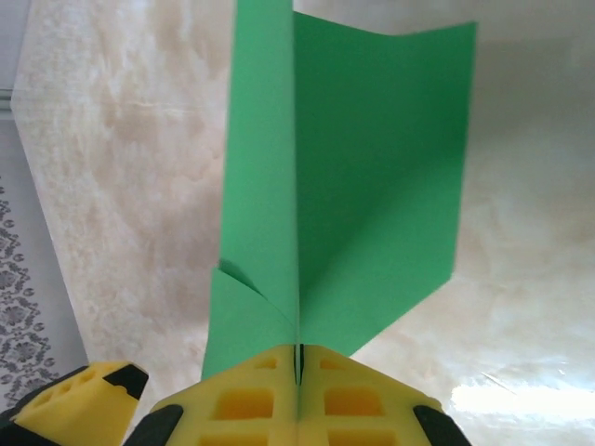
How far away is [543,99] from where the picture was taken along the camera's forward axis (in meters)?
0.119

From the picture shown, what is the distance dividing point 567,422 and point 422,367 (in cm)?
5.5

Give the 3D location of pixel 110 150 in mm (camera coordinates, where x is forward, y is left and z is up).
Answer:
(361, 186, 77)

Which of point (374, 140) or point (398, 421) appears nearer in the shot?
point (398, 421)

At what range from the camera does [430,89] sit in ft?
0.462

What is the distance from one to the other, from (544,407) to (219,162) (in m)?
0.211

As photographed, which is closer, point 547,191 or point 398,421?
point 398,421

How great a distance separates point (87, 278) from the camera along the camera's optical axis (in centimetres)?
49.6

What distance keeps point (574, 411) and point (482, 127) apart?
10.7cm

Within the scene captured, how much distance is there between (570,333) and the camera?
0.414ft

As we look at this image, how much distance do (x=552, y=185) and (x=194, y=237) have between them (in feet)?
0.761

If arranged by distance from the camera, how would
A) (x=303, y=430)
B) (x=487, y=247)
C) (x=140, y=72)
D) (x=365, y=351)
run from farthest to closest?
1. (x=140, y=72)
2. (x=365, y=351)
3. (x=487, y=247)
4. (x=303, y=430)

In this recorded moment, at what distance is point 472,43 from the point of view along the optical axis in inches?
5.09

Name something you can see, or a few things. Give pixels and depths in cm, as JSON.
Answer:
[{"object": "wings", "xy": [372, 167], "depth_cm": 15.1}, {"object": "nose", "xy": [297, 358], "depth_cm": 8.2}]

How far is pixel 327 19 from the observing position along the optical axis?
0.167 metres

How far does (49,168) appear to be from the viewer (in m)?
0.520

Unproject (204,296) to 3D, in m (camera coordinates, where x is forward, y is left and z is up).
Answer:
(0.291, 0.075, -0.056)

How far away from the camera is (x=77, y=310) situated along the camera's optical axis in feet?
1.839
